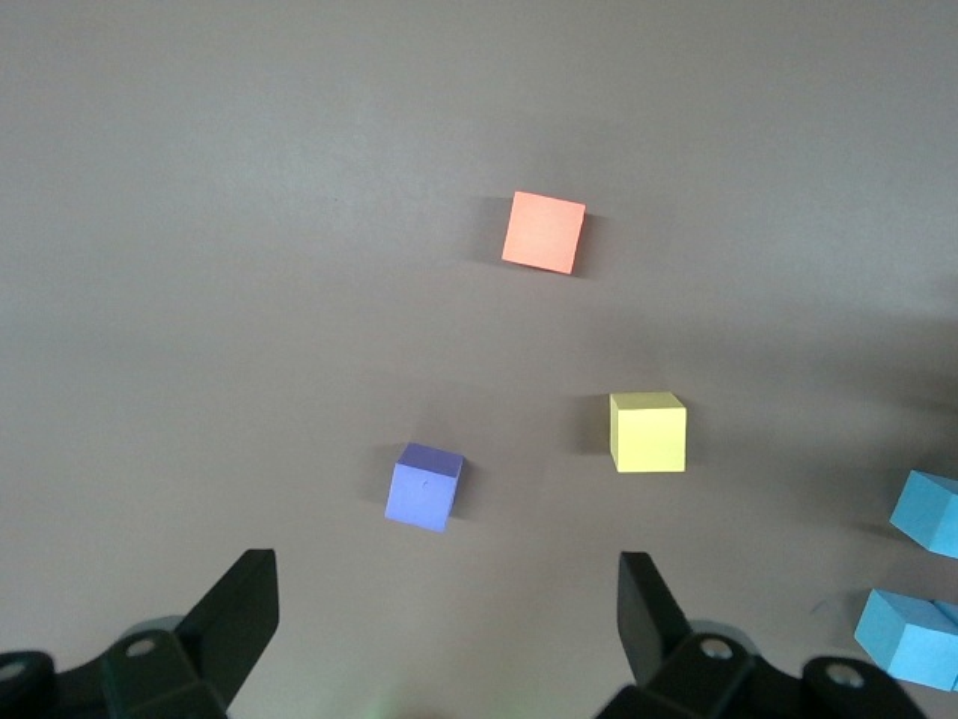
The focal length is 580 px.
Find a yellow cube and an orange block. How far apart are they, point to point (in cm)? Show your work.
Yellow cube: pixel (647, 442), depth ≈ 52.8 cm
Orange block: pixel (544, 231), depth ≈ 50.5 cm
Gap in the image plane ≈ 21.0 cm
Depth gap = 52.8 - 50.5 = 2.3 cm
Distance = √(gap in the image plane² + depth gap²) = √(21.0² + 2.3²) = 21.1 cm
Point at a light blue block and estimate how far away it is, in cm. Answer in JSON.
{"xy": [925, 513], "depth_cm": 54.2}
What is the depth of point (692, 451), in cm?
59.0
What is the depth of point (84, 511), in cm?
66.5
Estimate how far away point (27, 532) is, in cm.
67.7
